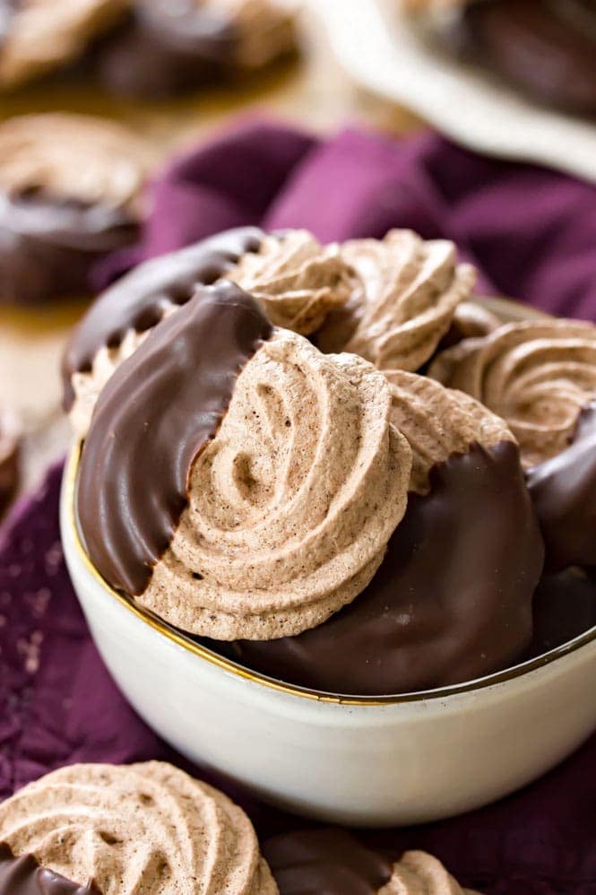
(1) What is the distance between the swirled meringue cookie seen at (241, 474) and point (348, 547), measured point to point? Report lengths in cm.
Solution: Best guess: 2 centimetres.
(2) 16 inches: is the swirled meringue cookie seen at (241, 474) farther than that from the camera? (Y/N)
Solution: N
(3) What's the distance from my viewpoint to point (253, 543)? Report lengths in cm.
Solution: Roughly 29 centimetres.
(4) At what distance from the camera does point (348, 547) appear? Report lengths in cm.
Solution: Looks like 29 centimetres.
